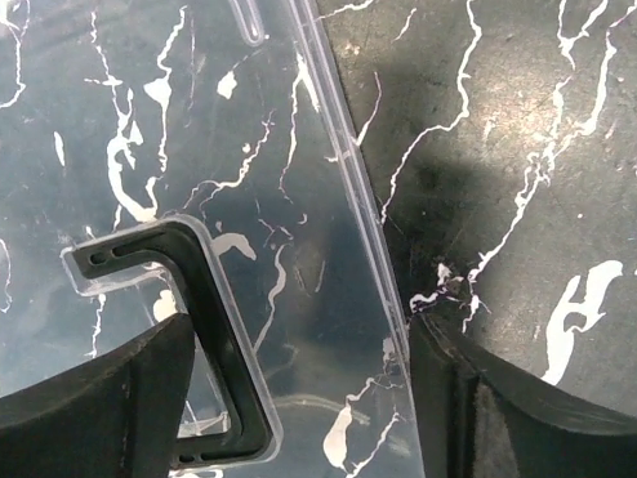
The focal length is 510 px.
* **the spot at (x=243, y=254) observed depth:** 16 cm
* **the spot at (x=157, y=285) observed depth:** 17 cm
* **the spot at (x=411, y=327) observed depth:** 14 cm
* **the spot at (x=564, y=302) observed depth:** 15 cm
